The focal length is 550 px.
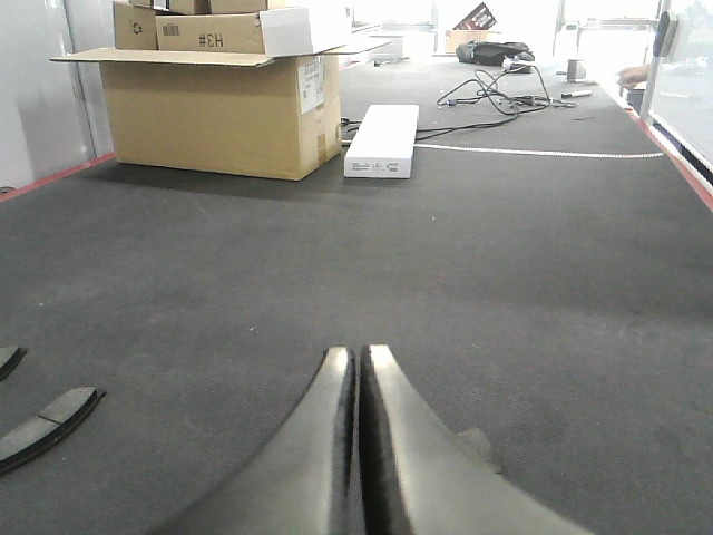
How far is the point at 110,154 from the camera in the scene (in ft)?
4.475

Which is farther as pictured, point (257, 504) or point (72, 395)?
point (72, 395)

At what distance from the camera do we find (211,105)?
1.124m

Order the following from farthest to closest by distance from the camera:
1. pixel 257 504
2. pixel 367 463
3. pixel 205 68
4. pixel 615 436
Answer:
pixel 205 68
pixel 615 436
pixel 367 463
pixel 257 504

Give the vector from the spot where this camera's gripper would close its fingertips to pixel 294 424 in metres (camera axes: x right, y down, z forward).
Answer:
(-0.010, -0.003, -0.034)

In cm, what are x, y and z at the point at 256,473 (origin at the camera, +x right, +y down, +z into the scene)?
(-1.3, 2.9, 7.2)

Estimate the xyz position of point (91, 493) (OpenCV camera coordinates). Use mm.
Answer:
(-206, 190, 434)

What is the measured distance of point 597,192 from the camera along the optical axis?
105.4cm

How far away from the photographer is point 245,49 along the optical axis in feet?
3.527

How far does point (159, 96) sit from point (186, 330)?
0.694m

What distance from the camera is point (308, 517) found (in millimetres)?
61

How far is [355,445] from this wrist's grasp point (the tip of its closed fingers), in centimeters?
1.6

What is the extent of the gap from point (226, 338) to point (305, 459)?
0.568 meters

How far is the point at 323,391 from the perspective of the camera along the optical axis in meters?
0.096

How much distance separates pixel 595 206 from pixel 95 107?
3.770ft

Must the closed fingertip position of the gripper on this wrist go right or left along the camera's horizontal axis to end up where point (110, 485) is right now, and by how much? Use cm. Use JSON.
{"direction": "left", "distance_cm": 19.4}

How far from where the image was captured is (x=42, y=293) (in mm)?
722

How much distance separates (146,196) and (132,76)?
27.7 centimetres

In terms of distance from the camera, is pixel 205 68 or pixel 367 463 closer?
pixel 367 463

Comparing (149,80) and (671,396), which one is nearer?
(671,396)

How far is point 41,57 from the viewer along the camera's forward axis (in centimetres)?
119.1

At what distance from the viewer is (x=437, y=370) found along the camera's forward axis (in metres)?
0.562

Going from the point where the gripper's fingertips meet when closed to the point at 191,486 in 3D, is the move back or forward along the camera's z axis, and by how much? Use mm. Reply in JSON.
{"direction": "forward", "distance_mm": 317}

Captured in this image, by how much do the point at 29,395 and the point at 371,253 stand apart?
1.511ft

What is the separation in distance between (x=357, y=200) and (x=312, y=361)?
0.504 meters

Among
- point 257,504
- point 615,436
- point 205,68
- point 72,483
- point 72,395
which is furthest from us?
point 205,68

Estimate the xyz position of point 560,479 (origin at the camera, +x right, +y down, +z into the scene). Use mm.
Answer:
(161, 181, 438)
